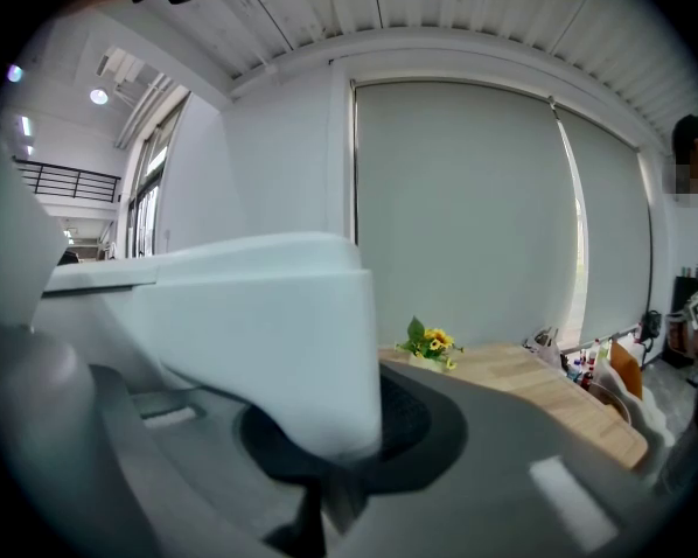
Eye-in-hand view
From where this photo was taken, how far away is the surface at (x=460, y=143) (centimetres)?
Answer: 82.8 centimetres
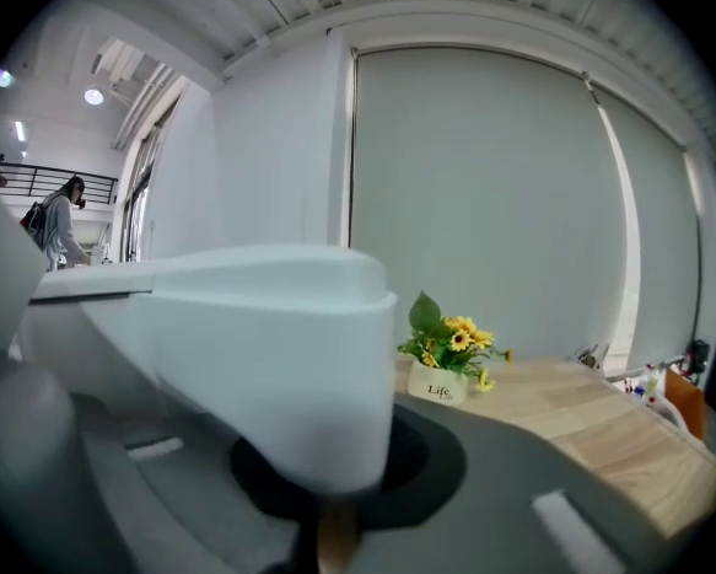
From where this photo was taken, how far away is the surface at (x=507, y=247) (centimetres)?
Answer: 68.3 centimetres
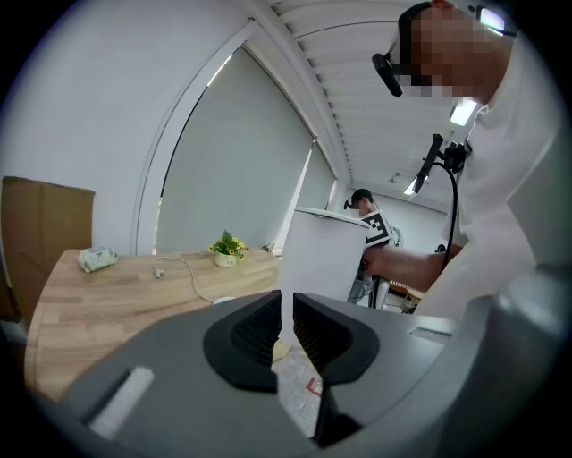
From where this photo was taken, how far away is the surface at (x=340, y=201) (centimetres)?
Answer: 377.5 centimetres
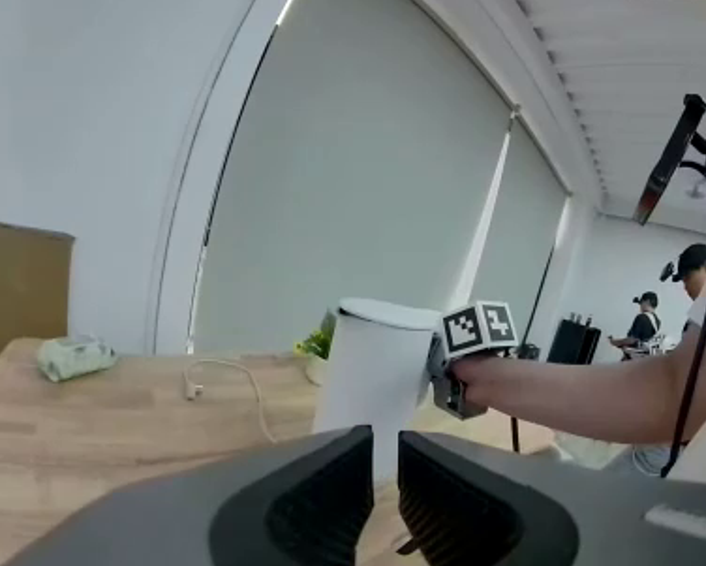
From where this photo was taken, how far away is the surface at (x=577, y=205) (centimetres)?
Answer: 282.8 centimetres
